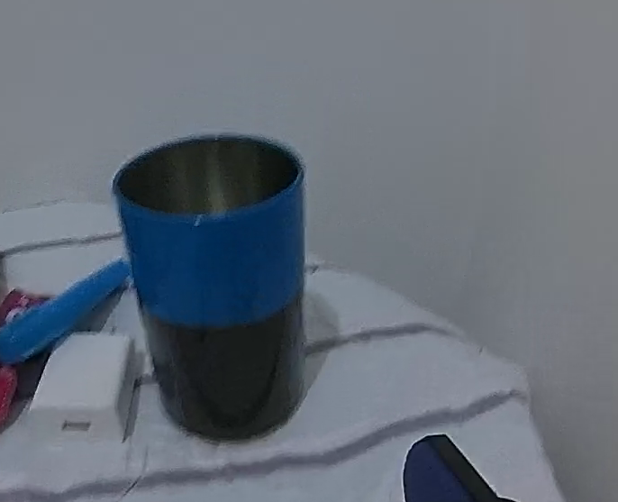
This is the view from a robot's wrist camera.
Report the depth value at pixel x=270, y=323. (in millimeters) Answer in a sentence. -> Pixel x=270, y=323 sits about 202 mm away.
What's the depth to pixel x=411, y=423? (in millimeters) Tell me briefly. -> Depth: 241 mm.
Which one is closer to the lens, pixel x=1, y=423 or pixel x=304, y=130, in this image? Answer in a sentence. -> Pixel x=1, y=423 is closer to the camera.
